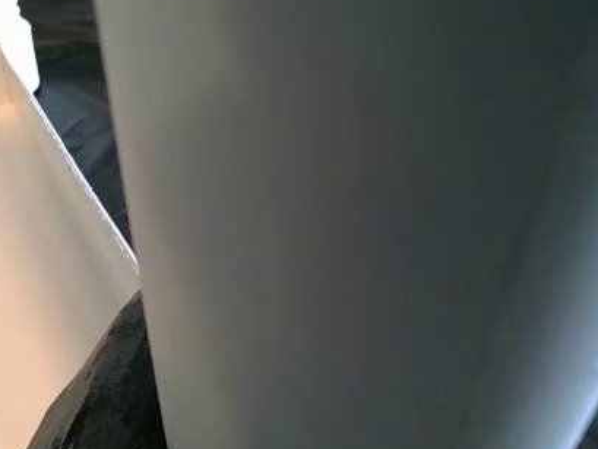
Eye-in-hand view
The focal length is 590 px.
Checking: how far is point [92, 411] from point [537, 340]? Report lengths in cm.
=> 4.4 cm
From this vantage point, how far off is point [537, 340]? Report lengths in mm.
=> 54 mm
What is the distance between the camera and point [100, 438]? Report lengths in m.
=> 0.058 m
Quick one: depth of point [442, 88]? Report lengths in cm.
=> 4.4 cm
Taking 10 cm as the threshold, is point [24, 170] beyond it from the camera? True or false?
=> True
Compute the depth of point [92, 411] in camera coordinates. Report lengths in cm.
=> 6.0 cm
